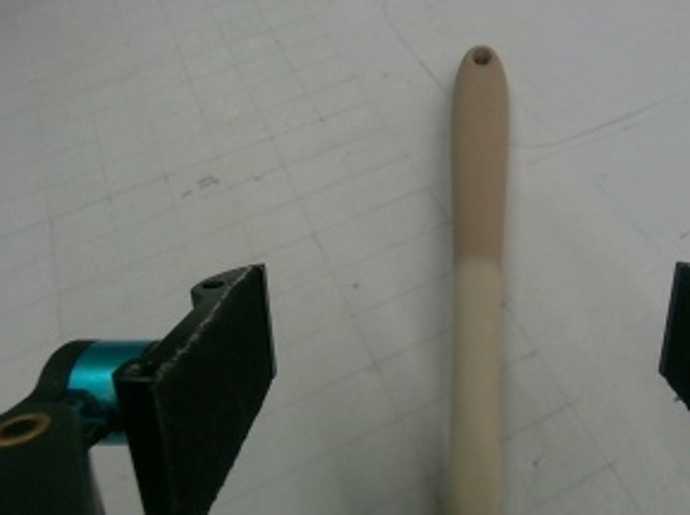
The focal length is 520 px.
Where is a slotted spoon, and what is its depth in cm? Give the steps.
Pixel: (476, 284)
Edges: (451, 302), (502, 303)
Size in pixels = √((502 - 451)² + (303 - 302)²) = 51 px
Actual size ≈ 1.7 cm
Distance from the camera = focal length · actual size / size in pixels = 520 · 1.7 / 51 = 17.3 cm
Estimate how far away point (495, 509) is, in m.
0.14
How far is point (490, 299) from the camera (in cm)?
17.2
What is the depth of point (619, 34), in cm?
24.7
